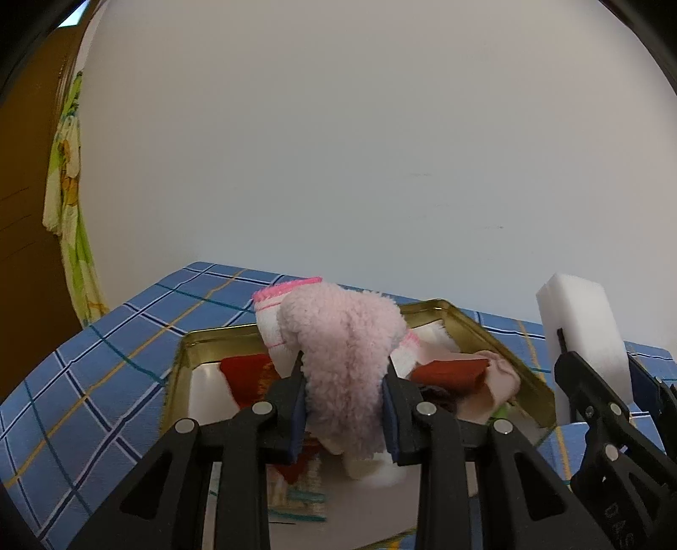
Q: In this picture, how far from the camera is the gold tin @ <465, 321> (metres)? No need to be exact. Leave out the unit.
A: 0.26
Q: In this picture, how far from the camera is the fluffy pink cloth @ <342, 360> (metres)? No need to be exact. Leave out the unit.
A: 0.10
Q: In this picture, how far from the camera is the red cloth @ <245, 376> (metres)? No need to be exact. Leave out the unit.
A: 0.14
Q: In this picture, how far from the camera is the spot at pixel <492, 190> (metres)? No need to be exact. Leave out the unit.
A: 0.29
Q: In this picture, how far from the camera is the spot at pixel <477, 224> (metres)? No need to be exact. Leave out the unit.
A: 0.31
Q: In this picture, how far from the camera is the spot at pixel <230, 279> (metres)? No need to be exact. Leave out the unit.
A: 0.42
